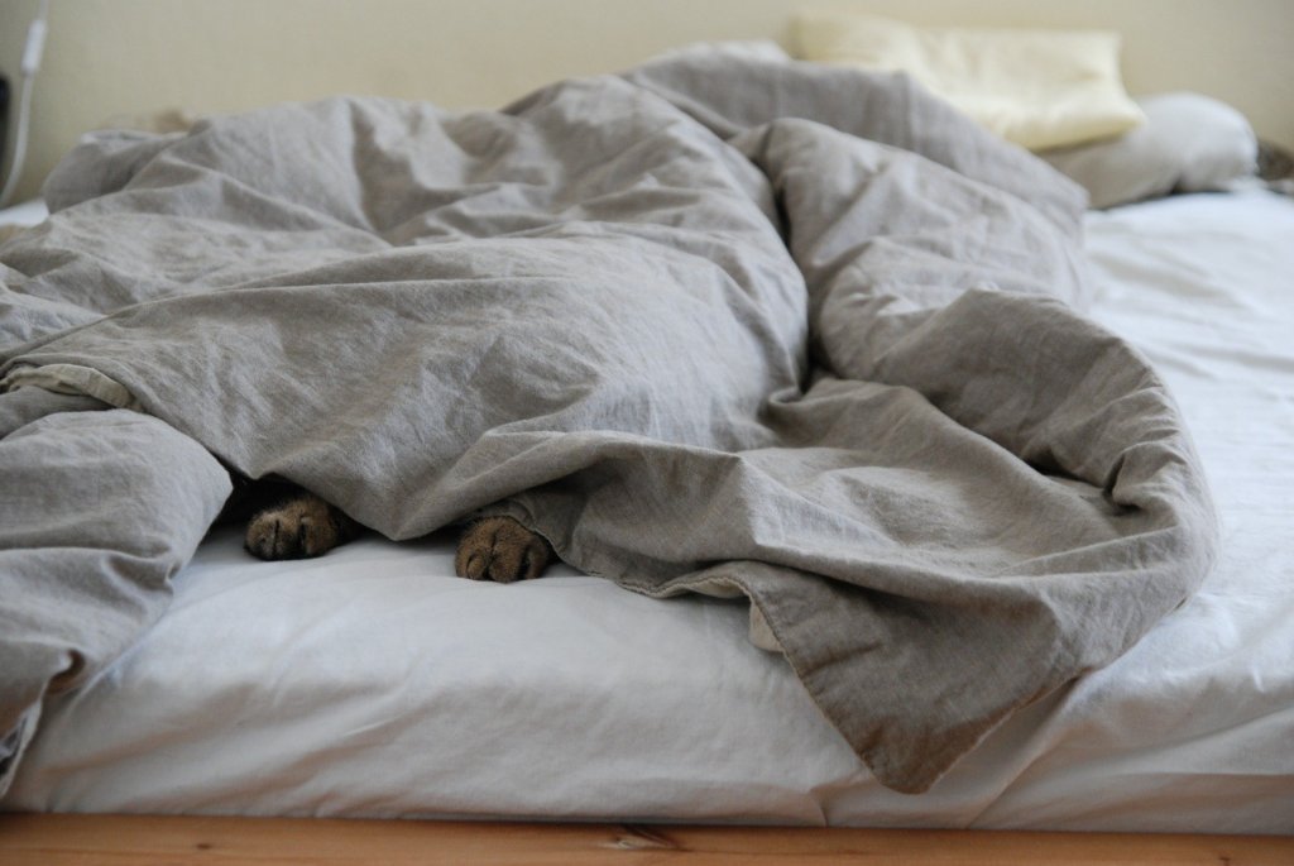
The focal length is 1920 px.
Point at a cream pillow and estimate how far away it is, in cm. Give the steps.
Position in the image: (990, 71)
Edges: (796, 28), (1140, 110)
Size in pixels = sqrt((1140 - 796)**2 + (110 - 28)**2) = 354 px
True size ~ 44.0 cm
Distance = focal length * true size / size in pixels = 1920 * 44.0 / 354 = 238.6 cm
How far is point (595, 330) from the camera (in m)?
1.386
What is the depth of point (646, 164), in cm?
173.0
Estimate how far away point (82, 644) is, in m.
1.169
